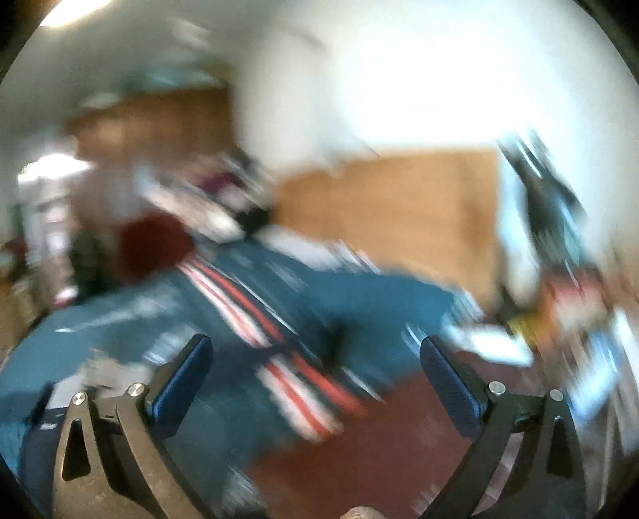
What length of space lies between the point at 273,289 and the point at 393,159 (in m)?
0.520

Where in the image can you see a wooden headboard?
(391, 199)

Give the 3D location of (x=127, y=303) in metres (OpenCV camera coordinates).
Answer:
(-0.814, 0.168, 0.832)

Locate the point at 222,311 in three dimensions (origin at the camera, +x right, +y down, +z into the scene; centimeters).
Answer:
(-26.5, 13.4, 66.3)

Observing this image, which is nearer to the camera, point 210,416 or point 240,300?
point 210,416

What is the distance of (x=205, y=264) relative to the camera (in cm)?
103.5

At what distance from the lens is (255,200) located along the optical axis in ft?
5.080

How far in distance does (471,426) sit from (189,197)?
1898 mm

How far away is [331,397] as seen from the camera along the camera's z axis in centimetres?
37.7

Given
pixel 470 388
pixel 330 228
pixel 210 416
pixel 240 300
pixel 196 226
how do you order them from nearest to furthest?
pixel 470 388 < pixel 210 416 < pixel 240 300 < pixel 330 228 < pixel 196 226

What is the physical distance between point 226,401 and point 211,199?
1.469m

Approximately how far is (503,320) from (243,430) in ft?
1.835

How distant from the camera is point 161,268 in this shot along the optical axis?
141.4 centimetres

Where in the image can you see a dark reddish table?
(380,451)

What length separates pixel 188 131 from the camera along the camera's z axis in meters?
1.741

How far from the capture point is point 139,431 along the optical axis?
4.5cm

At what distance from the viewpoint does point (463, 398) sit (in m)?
0.069

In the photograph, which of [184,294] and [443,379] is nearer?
[443,379]

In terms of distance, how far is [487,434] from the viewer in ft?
0.146
